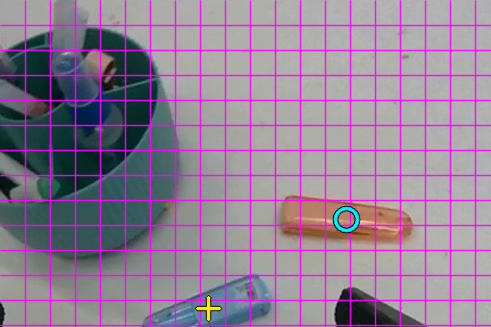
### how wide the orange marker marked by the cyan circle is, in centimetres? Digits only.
2.4

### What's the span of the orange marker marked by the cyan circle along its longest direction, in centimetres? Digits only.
8.6

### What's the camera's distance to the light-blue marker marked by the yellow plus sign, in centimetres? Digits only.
36.2

